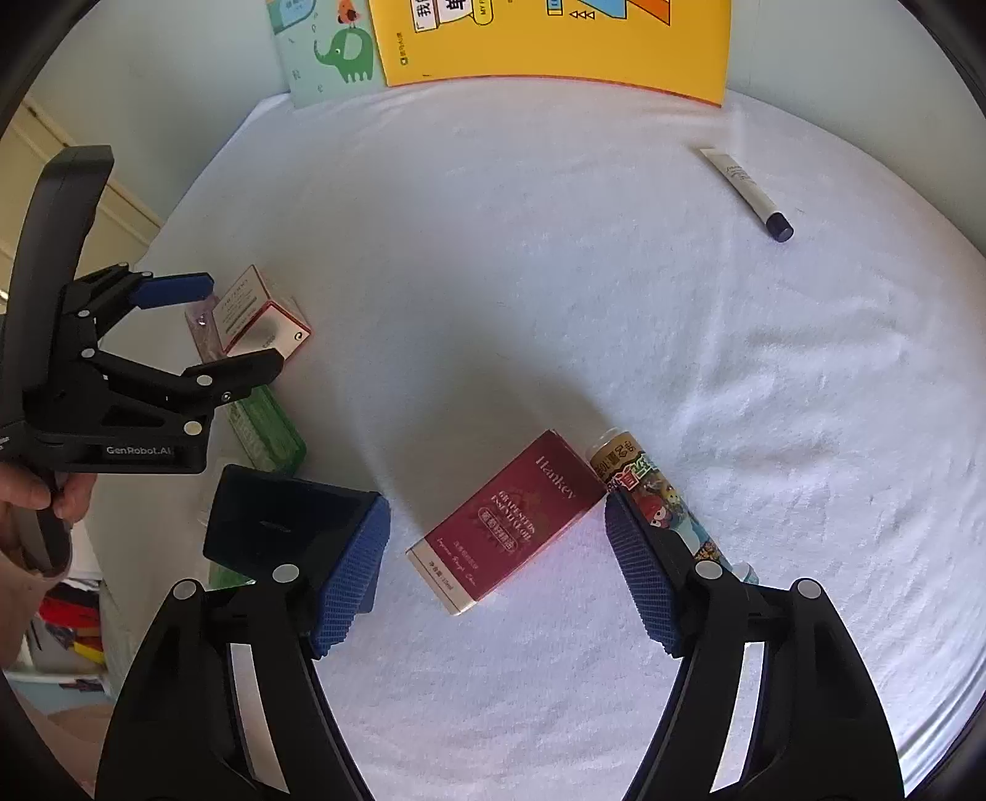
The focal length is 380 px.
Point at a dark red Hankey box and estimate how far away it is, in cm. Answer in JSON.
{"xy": [511, 524], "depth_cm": 11.4}
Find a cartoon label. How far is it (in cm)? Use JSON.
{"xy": [652, 493], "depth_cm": 11.4}
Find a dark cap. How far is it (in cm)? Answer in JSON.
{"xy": [781, 227], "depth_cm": 14.4}
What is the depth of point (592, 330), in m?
0.157
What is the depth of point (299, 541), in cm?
13.0
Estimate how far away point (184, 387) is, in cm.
10.8
